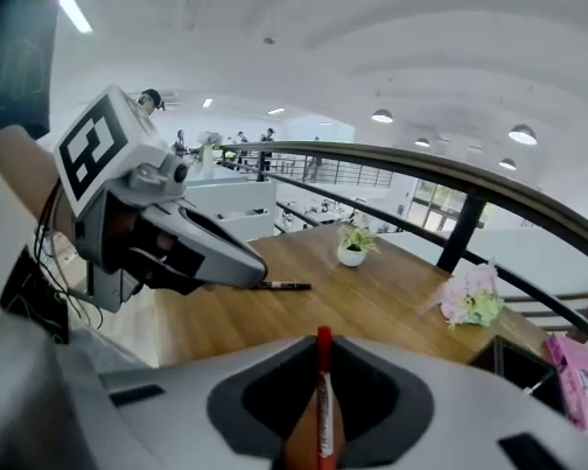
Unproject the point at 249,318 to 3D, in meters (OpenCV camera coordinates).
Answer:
(-0.069, 0.121, 0.242)

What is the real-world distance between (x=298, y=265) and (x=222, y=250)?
0.845ft

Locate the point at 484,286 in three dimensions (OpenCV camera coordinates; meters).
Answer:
(0.305, 0.079, 0.176)

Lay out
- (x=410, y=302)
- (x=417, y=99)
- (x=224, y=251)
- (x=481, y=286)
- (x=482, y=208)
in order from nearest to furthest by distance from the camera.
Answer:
(x=224, y=251), (x=481, y=286), (x=410, y=302), (x=482, y=208), (x=417, y=99)

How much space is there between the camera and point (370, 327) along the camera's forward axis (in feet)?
0.74

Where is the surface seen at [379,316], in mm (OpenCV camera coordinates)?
(136, 132, 243)

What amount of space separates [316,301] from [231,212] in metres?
0.49

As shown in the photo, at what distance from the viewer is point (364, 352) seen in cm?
7.0

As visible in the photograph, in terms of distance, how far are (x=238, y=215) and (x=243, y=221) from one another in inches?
1.12

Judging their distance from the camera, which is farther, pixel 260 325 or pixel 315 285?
pixel 315 285

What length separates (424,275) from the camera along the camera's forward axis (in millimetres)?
341

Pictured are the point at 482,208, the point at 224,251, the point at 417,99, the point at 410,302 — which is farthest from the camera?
the point at 417,99

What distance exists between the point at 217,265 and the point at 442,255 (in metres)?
0.58

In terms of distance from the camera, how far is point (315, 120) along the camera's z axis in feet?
16.52

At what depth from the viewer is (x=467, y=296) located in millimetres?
189

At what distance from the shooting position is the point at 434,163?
37.9 centimetres

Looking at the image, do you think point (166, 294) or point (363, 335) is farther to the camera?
point (166, 294)

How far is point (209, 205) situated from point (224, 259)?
1.731 feet

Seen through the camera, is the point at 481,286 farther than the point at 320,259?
No

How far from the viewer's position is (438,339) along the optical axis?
0.19 metres

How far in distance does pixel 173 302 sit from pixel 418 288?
0.46m

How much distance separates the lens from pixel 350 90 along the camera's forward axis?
3.77 m

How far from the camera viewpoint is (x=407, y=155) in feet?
1.45
